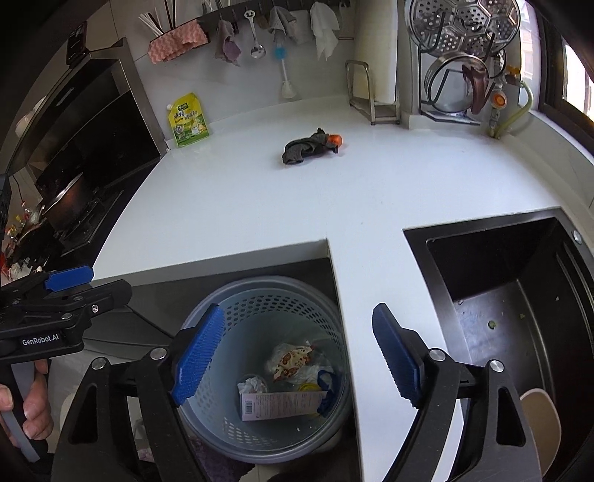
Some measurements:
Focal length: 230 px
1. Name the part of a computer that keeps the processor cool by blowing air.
The fan
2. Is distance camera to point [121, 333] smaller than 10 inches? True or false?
False.
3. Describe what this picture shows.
A gripper with blue pads is held in a kitchen with a white countertop, a black sink, a stove, and a perforated basket with some trash in it.
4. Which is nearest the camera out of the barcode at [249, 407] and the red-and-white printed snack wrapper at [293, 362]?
The barcode, it seems.
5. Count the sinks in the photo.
One sink
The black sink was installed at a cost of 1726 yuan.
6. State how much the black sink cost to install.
1726 yuan
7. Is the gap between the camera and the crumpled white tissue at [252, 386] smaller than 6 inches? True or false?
False.
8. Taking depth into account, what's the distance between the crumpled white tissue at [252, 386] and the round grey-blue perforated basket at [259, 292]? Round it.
Just about 8 inches.
